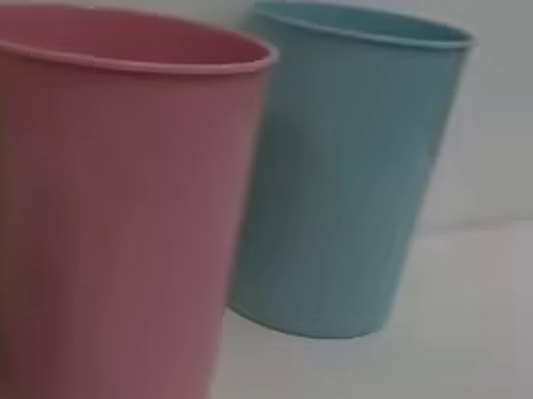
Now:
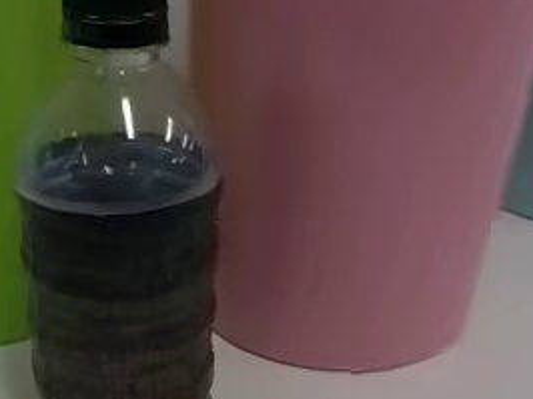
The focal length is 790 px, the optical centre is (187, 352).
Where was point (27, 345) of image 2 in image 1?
out of view
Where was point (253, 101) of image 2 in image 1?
[12, 256]
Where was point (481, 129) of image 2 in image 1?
[193, 279]
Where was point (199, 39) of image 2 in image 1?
out of view
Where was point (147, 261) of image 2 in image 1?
out of view
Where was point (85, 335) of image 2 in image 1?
out of view
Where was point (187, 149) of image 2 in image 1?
out of view
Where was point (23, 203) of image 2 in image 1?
out of view
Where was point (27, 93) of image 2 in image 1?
out of view
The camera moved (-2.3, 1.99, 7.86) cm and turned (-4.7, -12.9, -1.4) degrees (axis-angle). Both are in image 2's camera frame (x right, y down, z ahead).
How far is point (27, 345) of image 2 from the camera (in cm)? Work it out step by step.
Same point in image 1: out of view, so can't triangulate
Depth by eye ≈ 39.1 cm
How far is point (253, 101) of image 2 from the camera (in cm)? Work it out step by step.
Same point in image 1: (12, 256)
Lens distortion: small
With the camera's turn undone = (12, 256) rotated by (4.7, 12.9, 1.4) degrees = (195, 190)
Parallax in y = 190 - 101 = 89 px
Pixels from centre = 190 - 352 = -162 px
Depth = (focal length * move down - pixels from centre * move ahead) / parallax = (790 * 1.99 - (-162) * 7.86) / 89 = (1572.1 - (-1273.32)) / 89 = 2845.42 / 89 = 32.0 cm
